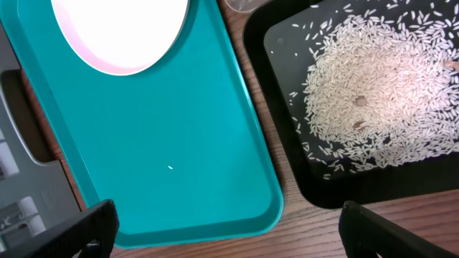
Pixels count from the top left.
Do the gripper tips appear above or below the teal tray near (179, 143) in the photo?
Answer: Below
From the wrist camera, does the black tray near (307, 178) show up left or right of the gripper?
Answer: Right
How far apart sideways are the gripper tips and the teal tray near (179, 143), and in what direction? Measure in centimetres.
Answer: Left 6.1 centimetres
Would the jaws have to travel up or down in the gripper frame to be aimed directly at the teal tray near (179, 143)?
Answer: Down
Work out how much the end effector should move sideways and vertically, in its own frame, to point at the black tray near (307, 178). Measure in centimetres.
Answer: Right 8.2 centimetres / down 7.7 centimetres
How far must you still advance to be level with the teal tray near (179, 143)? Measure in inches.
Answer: 7.3 inches
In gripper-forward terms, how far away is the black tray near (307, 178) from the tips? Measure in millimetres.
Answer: 127 millimetres
